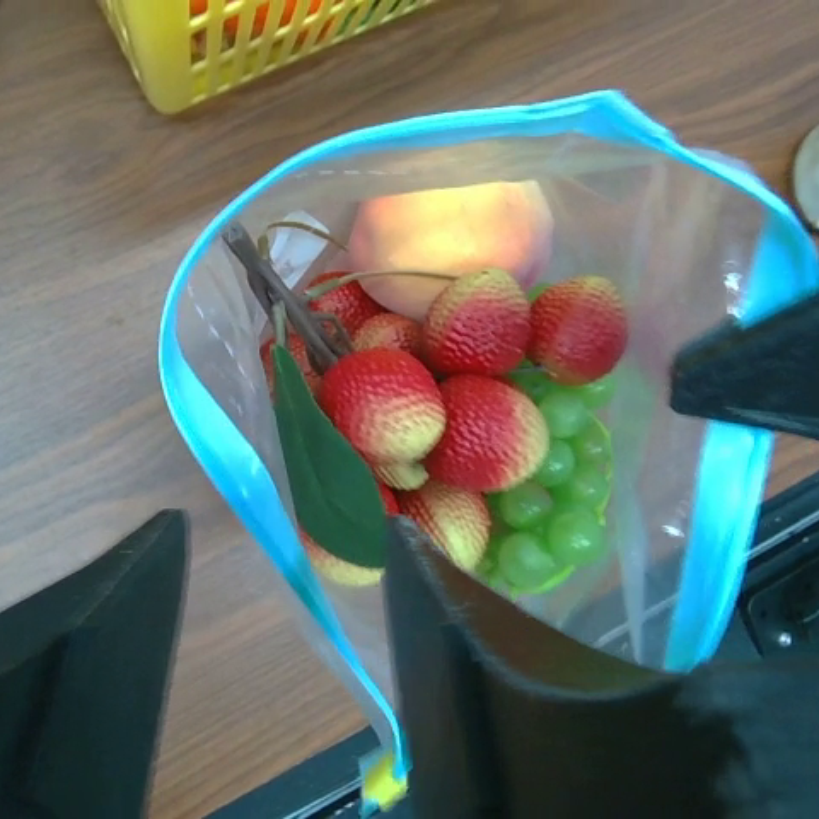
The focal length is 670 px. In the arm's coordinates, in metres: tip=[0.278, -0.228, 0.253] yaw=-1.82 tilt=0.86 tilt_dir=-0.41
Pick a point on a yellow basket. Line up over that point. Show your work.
Yellow basket: at (191, 50)
Spot straight below the gripper: (275, 515)
Gap right in the image ≈ -0.021 m
Gap up in the image ≈ 0.184 m
Image right, in the arm's axes = (cos(yaw), sin(yaw)) = (cos(-1.82), sin(-1.82)) = (-0.247, -0.969)
Image up, in the arm's axes = (-sin(yaw), cos(yaw)) = (0.969, -0.247)
Move = gap right × image right + gap up × image up = -0.021 × (-0.247, -0.969) + 0.184 × (0.969, -0.247) = (0.183, -0.025) m
New position = tip + move = (0.278, -0.228) + (0.183, -0.025) = (0.461, -0.253) m
Distance to move = √(0.183² + (-0.025)²) = 0.185 m
Already lined up (within 0.02 m)? 0.185 ≥ 0.02, so no
